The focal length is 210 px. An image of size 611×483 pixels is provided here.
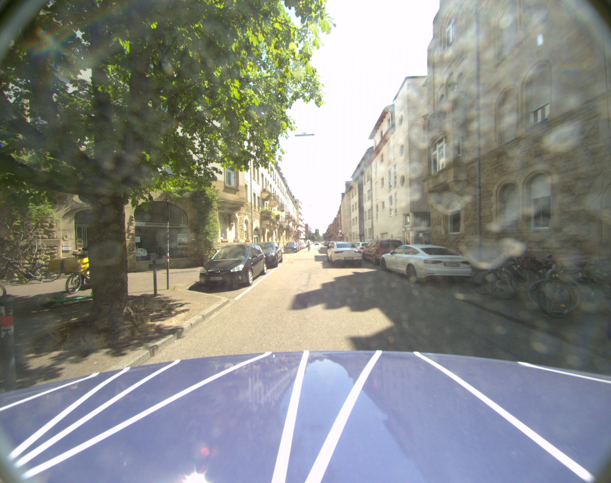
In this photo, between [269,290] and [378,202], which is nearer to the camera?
[269,290]

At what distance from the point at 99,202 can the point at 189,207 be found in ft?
34.8

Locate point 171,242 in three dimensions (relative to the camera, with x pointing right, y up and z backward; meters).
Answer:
(-9.46, 0.08, -15.02)

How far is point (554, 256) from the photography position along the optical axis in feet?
24.1

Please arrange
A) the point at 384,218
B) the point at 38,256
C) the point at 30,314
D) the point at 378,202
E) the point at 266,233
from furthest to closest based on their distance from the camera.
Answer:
the point at 266,233 → the point at 378,202 → the point at 384,218 → the point at 38,256 → the point at 30,314

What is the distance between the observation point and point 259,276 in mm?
10873

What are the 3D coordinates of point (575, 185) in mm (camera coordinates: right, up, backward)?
(8403, 1824, -6699)

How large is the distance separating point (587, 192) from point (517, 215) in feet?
7.99

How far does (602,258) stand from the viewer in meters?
6.15

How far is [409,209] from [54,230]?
70.7 ft

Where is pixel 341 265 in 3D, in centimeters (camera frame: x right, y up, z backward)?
(232, -143, -1426)

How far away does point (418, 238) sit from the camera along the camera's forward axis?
689 inches

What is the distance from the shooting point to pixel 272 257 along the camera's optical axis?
1286 cm

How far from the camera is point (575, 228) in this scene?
6.72 meters

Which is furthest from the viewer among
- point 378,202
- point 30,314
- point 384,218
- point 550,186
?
point 378,202

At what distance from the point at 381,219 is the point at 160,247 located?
22612 mm

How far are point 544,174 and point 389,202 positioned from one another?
15.8 meters

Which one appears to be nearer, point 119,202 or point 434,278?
point 119,202

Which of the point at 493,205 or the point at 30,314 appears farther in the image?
the point at 493,205

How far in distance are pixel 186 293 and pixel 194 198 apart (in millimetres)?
8042

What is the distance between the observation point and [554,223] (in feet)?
24.0

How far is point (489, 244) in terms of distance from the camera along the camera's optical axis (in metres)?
10.0

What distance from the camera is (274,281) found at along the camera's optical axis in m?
9.41
